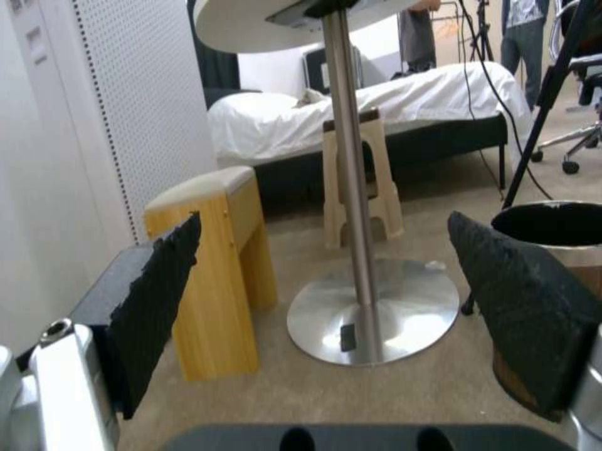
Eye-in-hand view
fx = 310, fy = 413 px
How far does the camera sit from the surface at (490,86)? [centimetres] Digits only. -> 161.4
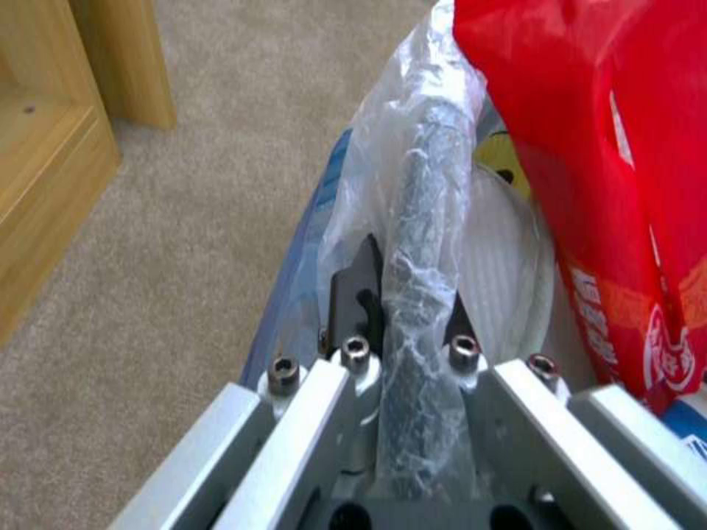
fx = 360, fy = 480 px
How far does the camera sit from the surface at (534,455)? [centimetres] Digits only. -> 7.1
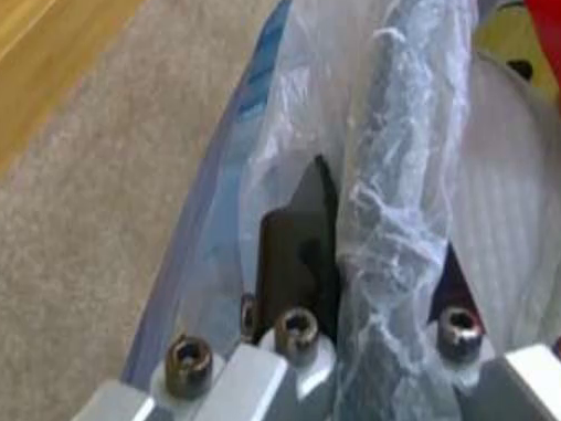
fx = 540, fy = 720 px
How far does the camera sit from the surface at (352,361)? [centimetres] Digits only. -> 9.0
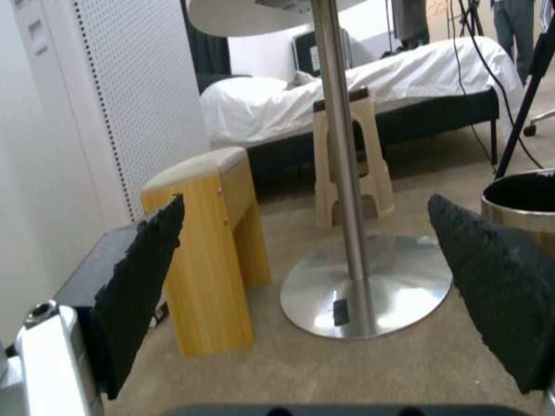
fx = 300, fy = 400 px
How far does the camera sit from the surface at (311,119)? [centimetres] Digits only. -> 197.0
